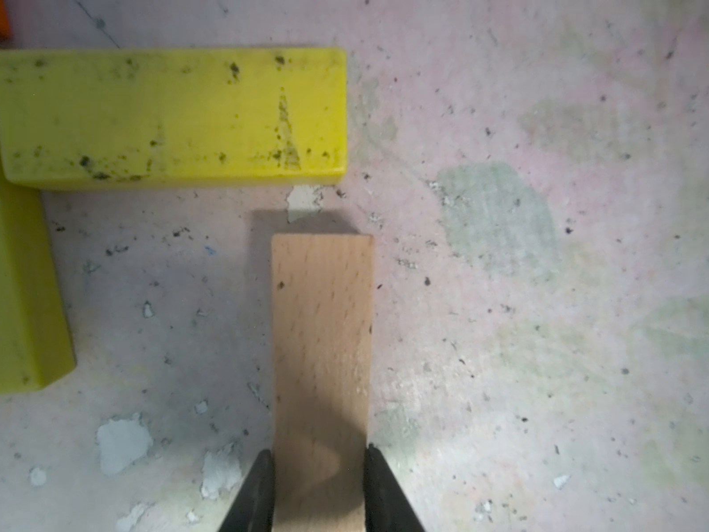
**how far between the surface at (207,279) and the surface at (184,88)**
4.9 cm.

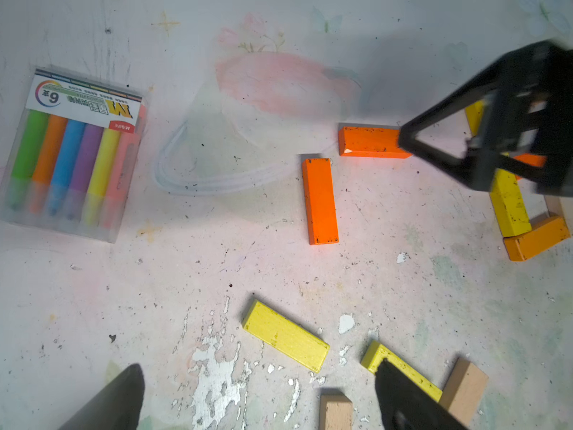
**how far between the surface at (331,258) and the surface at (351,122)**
15.9 cm.

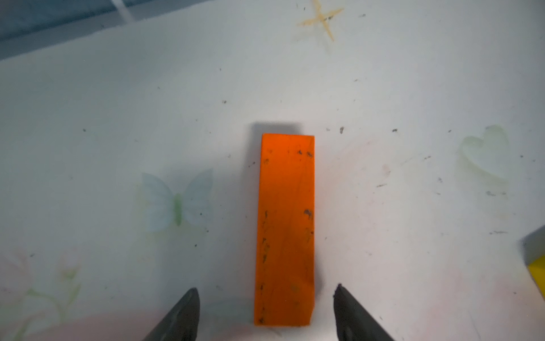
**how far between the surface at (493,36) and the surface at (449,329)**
17.8 cm.

